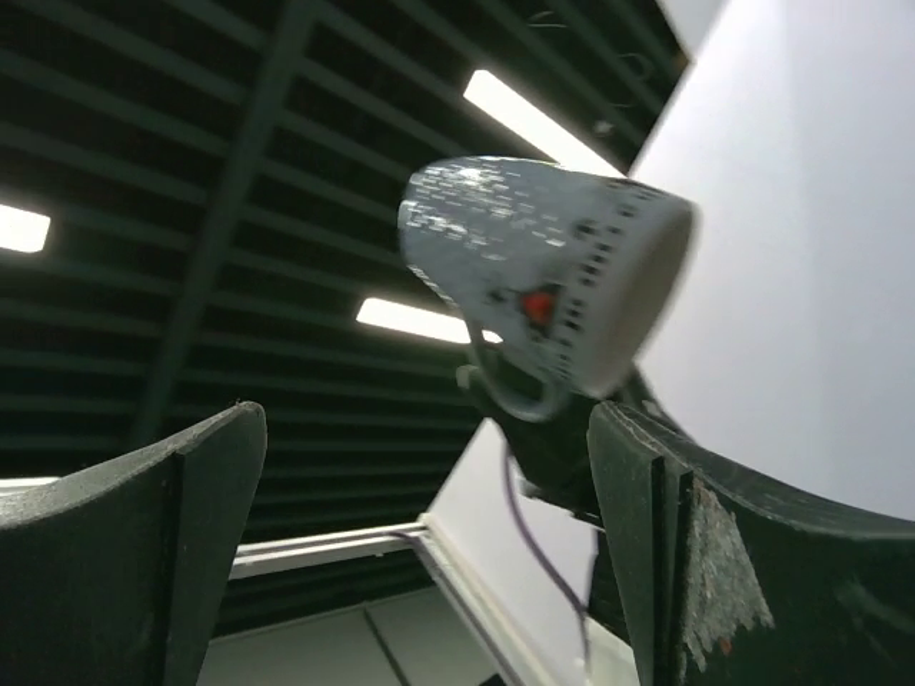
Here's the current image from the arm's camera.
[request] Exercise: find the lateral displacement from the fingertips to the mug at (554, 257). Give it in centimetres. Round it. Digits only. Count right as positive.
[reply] 4
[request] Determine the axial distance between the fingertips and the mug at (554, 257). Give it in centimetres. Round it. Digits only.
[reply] 4
